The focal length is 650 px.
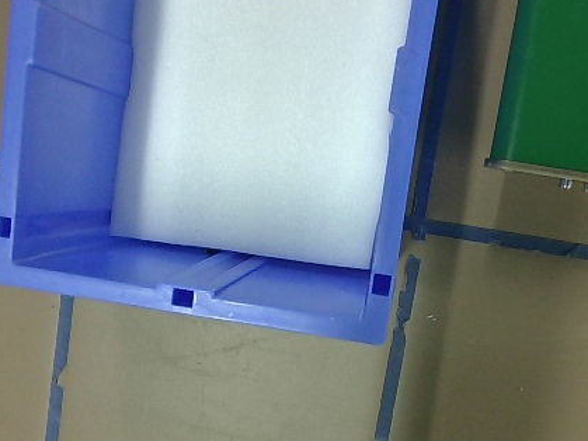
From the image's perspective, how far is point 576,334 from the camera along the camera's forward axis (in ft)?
1.385

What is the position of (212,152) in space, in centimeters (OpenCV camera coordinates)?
(-5.2, -4.3, 42.2)

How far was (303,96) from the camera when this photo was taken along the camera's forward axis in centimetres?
41.1

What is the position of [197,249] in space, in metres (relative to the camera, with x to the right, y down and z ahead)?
(-0.063, 0.019, 0.430)

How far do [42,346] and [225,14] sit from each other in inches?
10.76

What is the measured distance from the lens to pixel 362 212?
0.409 metres

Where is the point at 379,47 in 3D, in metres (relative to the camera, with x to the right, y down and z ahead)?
(0.052, -0.106, 0.401)

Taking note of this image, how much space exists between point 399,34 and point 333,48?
0.041 metres

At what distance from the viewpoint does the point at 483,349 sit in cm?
43.3

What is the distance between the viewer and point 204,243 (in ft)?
1.395

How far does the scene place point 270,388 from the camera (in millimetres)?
461

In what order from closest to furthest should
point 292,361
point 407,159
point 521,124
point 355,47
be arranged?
1. point 407,159
2. point 521,124
3. point 355,47
4. point 292,361

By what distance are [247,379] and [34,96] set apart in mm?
237

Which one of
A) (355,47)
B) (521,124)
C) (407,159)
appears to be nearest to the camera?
(407,159)

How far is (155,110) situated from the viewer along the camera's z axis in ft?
1.400

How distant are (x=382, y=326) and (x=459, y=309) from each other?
137mm

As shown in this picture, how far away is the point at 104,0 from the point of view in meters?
0.391

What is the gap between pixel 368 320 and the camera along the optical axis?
31.6cm

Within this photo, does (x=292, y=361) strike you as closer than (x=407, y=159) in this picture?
No

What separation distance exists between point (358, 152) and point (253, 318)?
0.459 feet

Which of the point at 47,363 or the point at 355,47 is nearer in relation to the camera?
the point at 355,47

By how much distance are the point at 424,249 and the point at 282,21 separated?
0.566 ft
